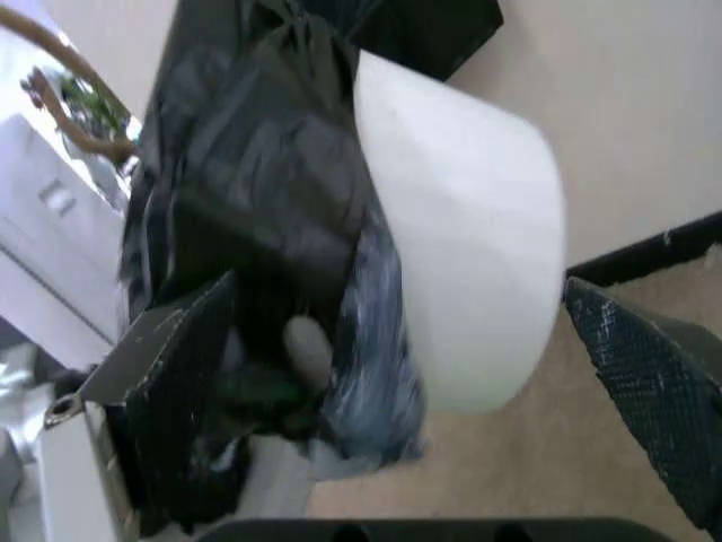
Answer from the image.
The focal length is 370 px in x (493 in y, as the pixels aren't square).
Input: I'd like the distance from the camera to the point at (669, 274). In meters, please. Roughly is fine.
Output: 0.58 m
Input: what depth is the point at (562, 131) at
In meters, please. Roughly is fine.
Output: 0.54 m
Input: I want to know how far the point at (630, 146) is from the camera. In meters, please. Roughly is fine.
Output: 0.52 m
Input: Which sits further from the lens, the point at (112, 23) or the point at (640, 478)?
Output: the point at (112, 23)
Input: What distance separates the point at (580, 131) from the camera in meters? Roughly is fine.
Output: 0.53 m
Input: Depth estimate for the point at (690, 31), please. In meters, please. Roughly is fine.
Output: 0.43 m
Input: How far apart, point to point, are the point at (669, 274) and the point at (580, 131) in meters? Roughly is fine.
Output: 0.24 m
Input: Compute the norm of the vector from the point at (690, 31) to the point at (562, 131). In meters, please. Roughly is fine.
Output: 0.15 m
